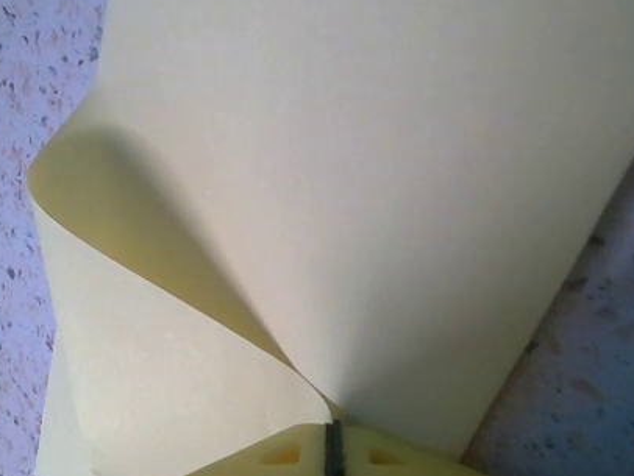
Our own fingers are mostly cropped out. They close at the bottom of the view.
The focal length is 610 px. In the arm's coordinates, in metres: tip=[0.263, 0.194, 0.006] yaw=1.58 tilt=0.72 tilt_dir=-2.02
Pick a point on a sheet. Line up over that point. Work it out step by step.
Sheet: at (420, 85)
Where the gripper would land: (345, 452)
Error right in the picture ≈ 0.014 m
Error up in the picture ≈ 0.055 m
Picture right, in the arm's axes = (cos(yaw), sin(yaw)) = (cos(1.58), sin(1.58)) = (-0.009, 1.000)
Picture up, in the arm's axes = (-sin(yaw), cos(yaw)) = (-1.000, -0.009)
Move = error right * picture right + error up * picture up = 0.014 * (-0.009, 1.000) + 0.055 * (-1.000, -0.009) = (-0.055, 0.014) m
Target = tip + move = (0.263, 0.194) + (-0.055, 0.014) = (0.208, 0.208) m
Length of the move = sqrt((-0.055)^2 + 0.014^2) = 0.057 m
Lined up before the move (within 0.02 m)? 0.057 >= 0.02, so no
